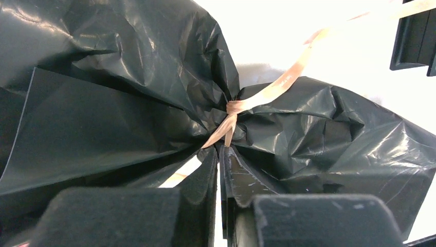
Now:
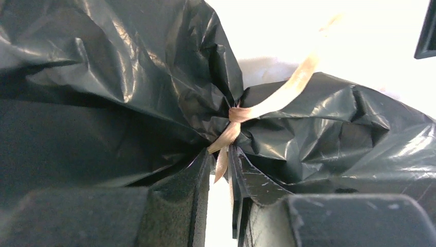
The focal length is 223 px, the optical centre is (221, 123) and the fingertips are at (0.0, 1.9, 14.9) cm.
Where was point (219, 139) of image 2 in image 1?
[218, 128]
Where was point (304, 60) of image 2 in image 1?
[291, 66]
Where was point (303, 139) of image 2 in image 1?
[291, 133]
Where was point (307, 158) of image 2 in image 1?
[296, 153]
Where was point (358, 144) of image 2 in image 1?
[339, 139]
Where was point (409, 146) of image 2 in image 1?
[385, 143]
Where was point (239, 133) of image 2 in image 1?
[235, 123]
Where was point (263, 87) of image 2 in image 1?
[256, 87]
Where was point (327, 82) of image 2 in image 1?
[311, 83]
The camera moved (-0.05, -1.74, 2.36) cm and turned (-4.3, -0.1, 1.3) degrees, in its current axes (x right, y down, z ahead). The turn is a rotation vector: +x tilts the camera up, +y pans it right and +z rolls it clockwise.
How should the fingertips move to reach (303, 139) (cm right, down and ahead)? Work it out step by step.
Match in image 1: (291, 133)
Lens distortion: small
With the camera's turn undone = (291, 133) rotated by (4.3, 0.1, -1.3) degrees = (291, 115)
Shift in y = 115 - 139 = -24 px
Pixels from centre = 115 - 123 = -8 px
Depth = (focal length * move down - pixels from centre * move ahead) / shift = (223 * (-1.74) - (-8) * 2.36) / (-24) = (-388.02 - (-18.88)) / (-24) = -369.14 / (-24) = 15.4 cm
Right of the camera = (x - centre x) * depth / focal length = (303 - 221) * 15.4 / 223 = 5.7 cm
Down from the camera = (y - centre y) * depth / focal length = (139 - 123) * 15.4 / 223 = 1.1 cm
Offset = (right, down, depth) - fingertips = (5.7, 1.1, 15.4) - (0.0, 1.9, 14.9) = (5.7, -0.8, 0.5) cm
Would closing now pinch that exact spot? no
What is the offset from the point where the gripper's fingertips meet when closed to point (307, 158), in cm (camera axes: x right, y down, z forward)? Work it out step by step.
Match in image 1: (296, 153)
Lens distortion: small
With the camera's turn undone = (296, 153) rotated by (4.3, 0.1, -1.3) degrees = (296, 134)
Shift in y = 134 - 158 = -24 px
Pixels from centre = 134 - 123 = 11 px
Depth = (focal length * move down - pixels from centre * move ahead) / shift = (223 * (-1.74) - 11 * 2.36) / (-24) = (-388.02 - 25.96) / (-24) = -413.98 / (-24) = 17.2 cm
Right of the camera = (x - centre x) * depth / focal length = (307 - 221) * 17.2 / 223 = 6.6 cm
Down from the camera = (y - centre y) * depth / focal length = (158 - 123) * 17.2 / 223 = 2.7 cm
Offset = (right, down, depth) - fingertips = (6.6, 2.7, 17.2) - (0.0, 1.9, 14.9) = (6.6, 0.8, 2.3) cm
Would closing now pinch that exact spot? no
